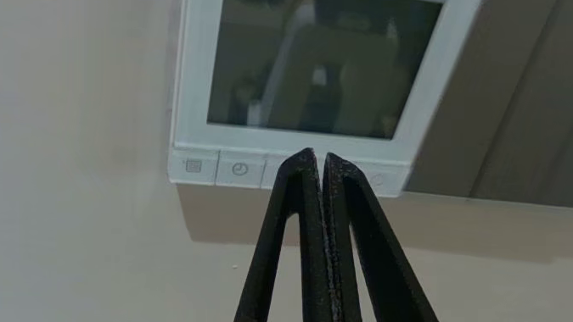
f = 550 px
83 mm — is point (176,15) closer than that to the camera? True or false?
False.
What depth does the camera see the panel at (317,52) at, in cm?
Around 16.5 cm.
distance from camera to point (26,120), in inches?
Around 7.1 in.
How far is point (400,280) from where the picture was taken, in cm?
Around 9.4 cm.
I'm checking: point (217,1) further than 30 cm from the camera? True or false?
False.
